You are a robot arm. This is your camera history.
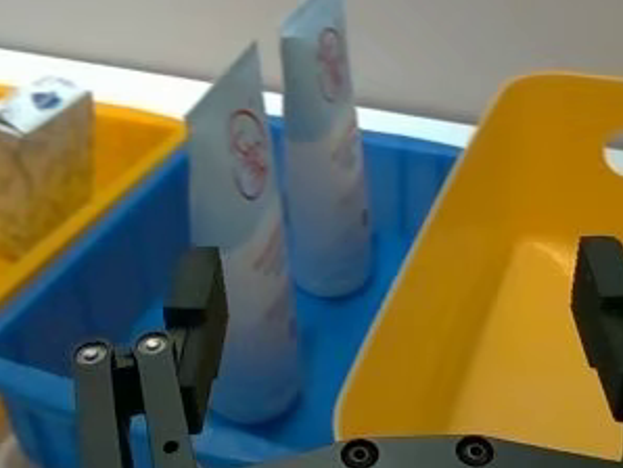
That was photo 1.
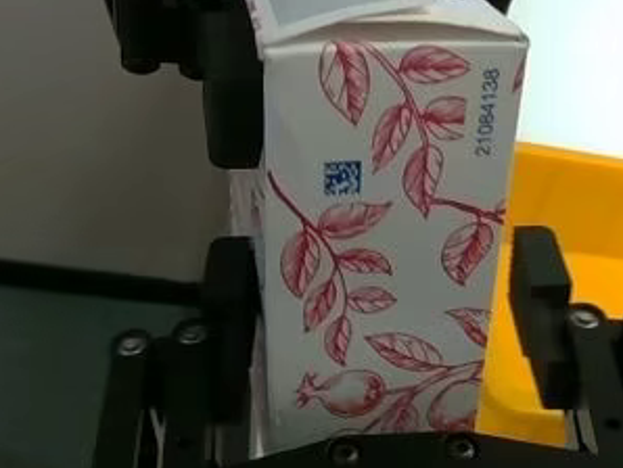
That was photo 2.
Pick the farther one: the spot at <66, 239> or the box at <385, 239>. spot at <66, 239>
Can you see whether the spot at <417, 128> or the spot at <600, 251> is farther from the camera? spot at <600, 251>
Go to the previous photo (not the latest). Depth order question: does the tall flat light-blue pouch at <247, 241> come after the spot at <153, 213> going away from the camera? No.
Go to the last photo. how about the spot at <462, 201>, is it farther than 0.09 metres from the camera Yes.
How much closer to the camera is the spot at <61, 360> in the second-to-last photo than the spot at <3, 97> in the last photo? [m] 0.611
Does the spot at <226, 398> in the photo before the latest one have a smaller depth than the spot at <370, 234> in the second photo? No.
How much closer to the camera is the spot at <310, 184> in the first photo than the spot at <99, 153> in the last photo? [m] 0.657
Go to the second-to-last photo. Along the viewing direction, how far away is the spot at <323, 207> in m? 0.422
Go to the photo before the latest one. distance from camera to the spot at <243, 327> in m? 0.353
